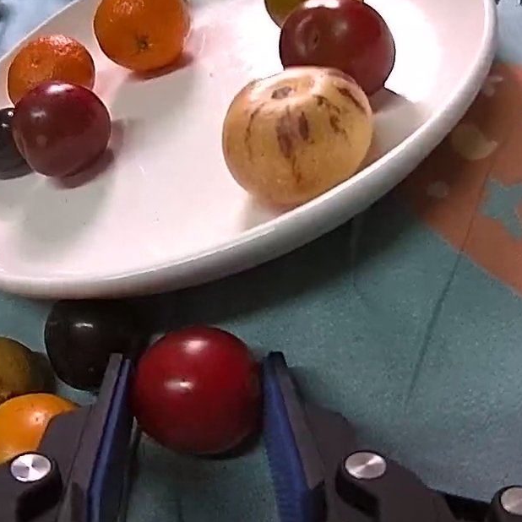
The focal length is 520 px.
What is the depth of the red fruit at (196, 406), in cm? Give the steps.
Real size ≈ 3.0 cm
Edges: (196, 327), (196, 454)
Size in pixels = 454 − 327 = 127 px
Depth = focal length × real size / size in pixels = 520 × 3.0 / 127 = 12.3 cm
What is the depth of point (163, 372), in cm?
11.5
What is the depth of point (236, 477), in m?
0.118
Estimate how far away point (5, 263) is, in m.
0.177
